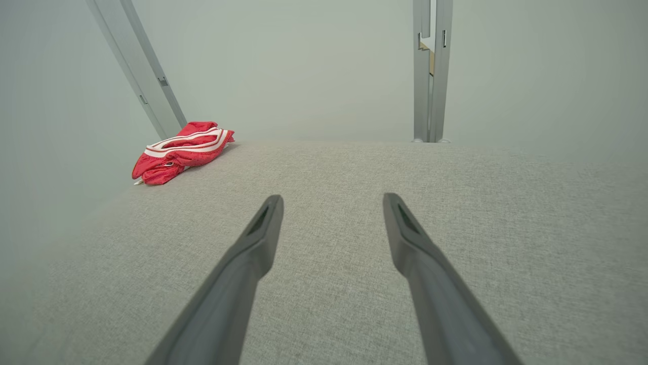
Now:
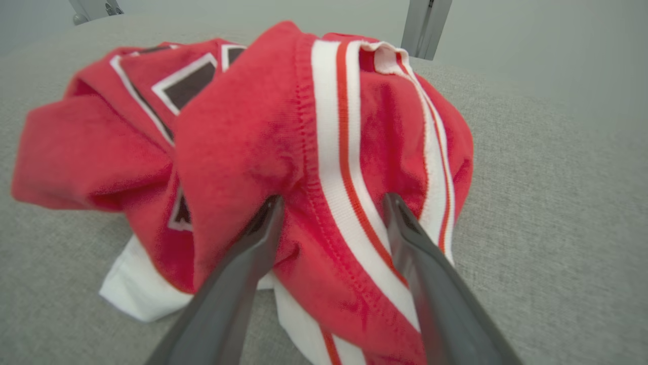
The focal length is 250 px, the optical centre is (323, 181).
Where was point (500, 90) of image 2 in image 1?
[492, 155]
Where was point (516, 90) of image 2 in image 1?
[504, 153]
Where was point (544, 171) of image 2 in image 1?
[528, 200]
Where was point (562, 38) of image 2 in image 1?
[542, 104]
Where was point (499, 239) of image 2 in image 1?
[503, 242]
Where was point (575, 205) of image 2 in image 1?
[553, 217]
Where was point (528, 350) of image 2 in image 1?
[532, 297]
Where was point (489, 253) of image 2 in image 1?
[498, 251]
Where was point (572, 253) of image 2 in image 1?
[553, 244]
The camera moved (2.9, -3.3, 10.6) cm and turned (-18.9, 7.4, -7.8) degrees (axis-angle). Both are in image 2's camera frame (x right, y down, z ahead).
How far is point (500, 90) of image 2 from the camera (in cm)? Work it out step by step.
Match in image 1: (492, 155)
Lens distortion: small
Without the rotation = (492, 155) rotated by (18.9, -7.4, 7.8) degrees = (466, 93)
Shift in x = 466 - 500 = -34 px
Pixels from centre = 466 - 323 = 143 px
Depth = (focal length × move right - pixels from centre × move ahead) / shift = (250 × 2.9 - 143 × 10.6) / (-34) = (725 - 1515.8) / (-34) = -790.8 / (-34) = 23.3 cm
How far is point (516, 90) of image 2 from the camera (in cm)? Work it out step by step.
Match in image 1: (504, 153)
Lens distortion: small
Without the rotation = (504, 153) rotated by (18.9, -7.4, 7.8) degrees = (478, 93)
Shift in x = 478 - 516 = -38 px
Pixels from centre = 478 - 323 = 155 px
Depth = (focal length × move right - pixels from centre × move ahead) / shift = (250 × 2.9 - 155 × 10.6) / (-38) = (725 - 1643) / (-38) = -918 / (-38) = 24.2 cm
